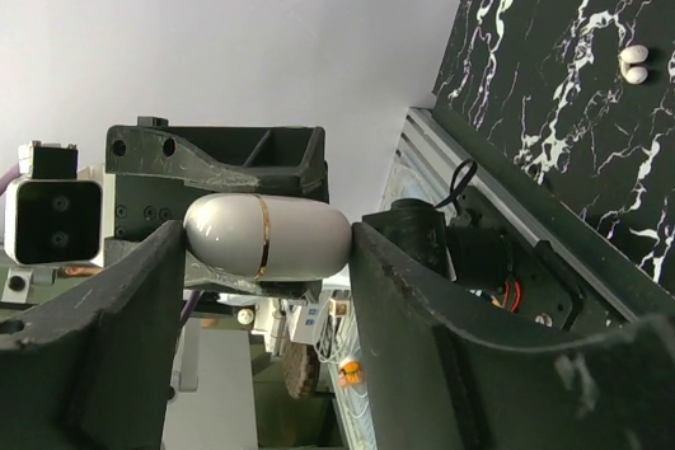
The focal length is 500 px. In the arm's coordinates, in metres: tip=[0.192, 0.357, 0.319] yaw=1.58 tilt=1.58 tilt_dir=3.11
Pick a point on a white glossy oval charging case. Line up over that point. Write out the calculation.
White glossy oval charging case: at (249, 235)
Where the gripper would land: right of the picture
Gap right in the picture ≈ 0.015 m (as if seen from straight overhead; perspective puts the point's pixel left of the landing spot)
Gap up in the picture ≈ -0.013 m
Picture right, in the arm's axes = (cos(yaw), sin(yaw)) = (cos(1.58), sin(1.58)) = (-0.009, 1.000)
Picture up, in the arm's axes = (-sin(yaw), cos(yaw)) = (-1.000, -0.009)
Move = gap right * picture right + gap up * picture up = 0.015 * (-0.009, 1.000) + (-0.013) * (-1.000, -0.009) = (0.013, 0.015) m
Target = tip + move = (0.192, 0.357) + (0.013, 0.015) = (0.205, 0.372) m
Distance to move = sqrt(0.013^2 + 0.015^2) = 0.01985 m
Already lined up (within 0.02 m)? 0.01985 < 0.02, so yes
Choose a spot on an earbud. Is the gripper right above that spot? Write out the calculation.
Earbud: at (633, 56)
Where the gripper would land: right of the picture
Gap right in the picture ≈ -0.042 m
Gap up in the picture ≈ 0.221 m
Picture right, in the arm's axes = (cos(yaw), sin(yaw)) = (cos(1.58), sin(1.58)) = (-0.009, 1.000)
Picture up, in the arm's axes = (-sin(yaw), cos(yaw)) = (-1.000, -0.009)
Move = gap right * picture right + gap up * picture up = -0.042 * (-0.009, 1.000) + 0.221 * (-1.000, -0.009) = (-0.221, -0.044) m
Target = tip + move = (0.192, 0.357) + (-0.221, -0.044) = (-0.029, 0.313) m
Distance to move = sqrt((-0.221)^2 + (-0.044)^2) = 0.225 m
Lined up (within 0.02 m)? 0.225 >= 0.02, so no
